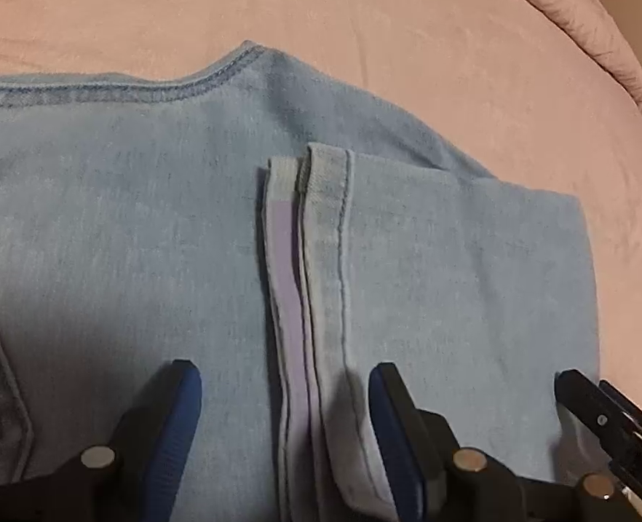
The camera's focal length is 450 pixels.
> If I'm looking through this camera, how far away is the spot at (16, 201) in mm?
97 mm
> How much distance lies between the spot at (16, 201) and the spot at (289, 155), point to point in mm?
91 mm
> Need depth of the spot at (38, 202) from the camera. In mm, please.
101 mm
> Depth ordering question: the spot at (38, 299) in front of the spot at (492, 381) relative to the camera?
Yes
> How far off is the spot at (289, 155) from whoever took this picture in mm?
153 mm
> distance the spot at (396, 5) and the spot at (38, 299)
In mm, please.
301 mm
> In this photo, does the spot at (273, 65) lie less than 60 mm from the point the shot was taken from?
No
